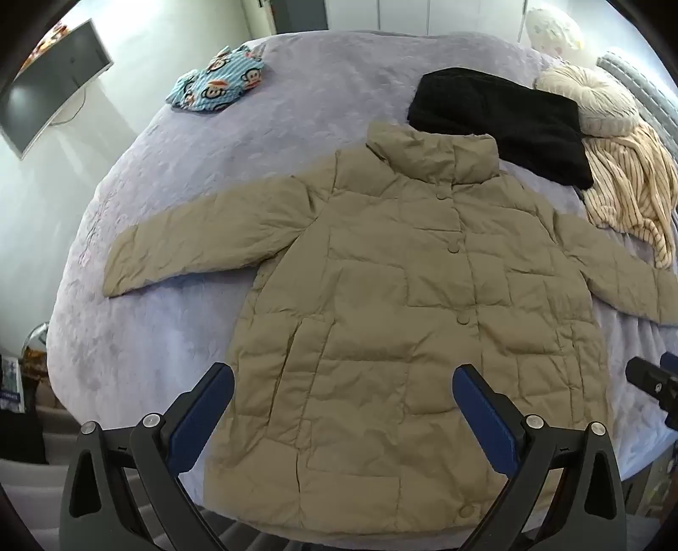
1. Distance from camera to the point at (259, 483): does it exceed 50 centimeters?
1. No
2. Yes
1. No
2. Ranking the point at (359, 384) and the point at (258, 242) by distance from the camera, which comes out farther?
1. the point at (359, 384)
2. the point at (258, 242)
2. the point at (258, 242)
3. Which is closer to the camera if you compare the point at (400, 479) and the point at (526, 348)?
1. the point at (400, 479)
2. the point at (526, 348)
1. the point at (400, 479)
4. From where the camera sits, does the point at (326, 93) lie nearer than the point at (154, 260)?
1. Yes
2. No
2. No
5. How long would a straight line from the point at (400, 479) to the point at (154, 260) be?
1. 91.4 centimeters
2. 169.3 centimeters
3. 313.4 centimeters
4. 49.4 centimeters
4. 49.4 centimeters
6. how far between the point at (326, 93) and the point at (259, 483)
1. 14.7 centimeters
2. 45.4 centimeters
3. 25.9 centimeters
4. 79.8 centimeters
4. 79.8 centimeters
